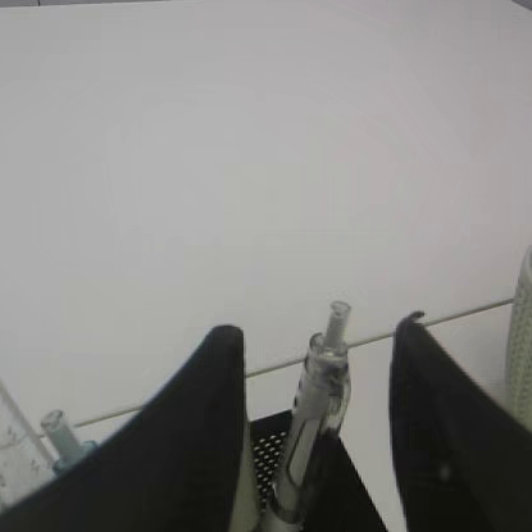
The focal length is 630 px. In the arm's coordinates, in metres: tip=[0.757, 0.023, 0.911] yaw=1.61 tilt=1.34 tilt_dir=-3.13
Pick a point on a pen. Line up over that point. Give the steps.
Pen: pixel (318, 428)
Going straight down, the gripper lands: below the picture
Error right in the picture: about 0.006 m
Error up in the picture: about 0.020 m
Picture right, in the arm's axes = (cos(yaw), sin(yaw)) = (cos(1.61), sin(1.61)) = (-0.039, 0.999)
Picture up, in the arm's axes = (-sin(yaw), cos(yaw)) = (-0.999, -0.039)
Move = error right * picture right + error up * picture up = 0.006 * (-0.039, 0.999) + 0.020 * (-0.999, -0.039) = (-0.020, 0.005) m
Target = tip + move = (0.757, 0.023) + (-0.020, 0.005) = (0.737, 0.028) m
Length of the move = sqrt((-0.020)^2 + 0.005^2) = 0.021 m
Lined up already (within 0.02 m)? 0.021 >= 0.02, so no
